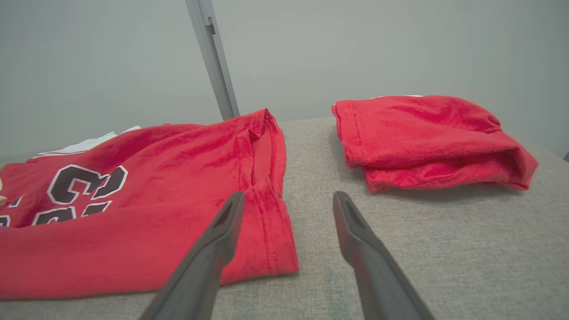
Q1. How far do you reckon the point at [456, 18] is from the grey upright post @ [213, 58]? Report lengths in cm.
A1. About 55.9cm apart.

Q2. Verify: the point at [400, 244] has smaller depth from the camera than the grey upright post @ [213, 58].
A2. yes

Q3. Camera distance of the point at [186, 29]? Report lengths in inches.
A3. Around 20.4in.

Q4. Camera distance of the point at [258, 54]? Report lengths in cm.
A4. 52.7cm from the camera.

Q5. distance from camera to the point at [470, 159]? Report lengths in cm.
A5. The depth is 16.1cm.

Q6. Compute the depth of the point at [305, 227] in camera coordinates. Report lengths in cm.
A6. I'd say 16.4cm.

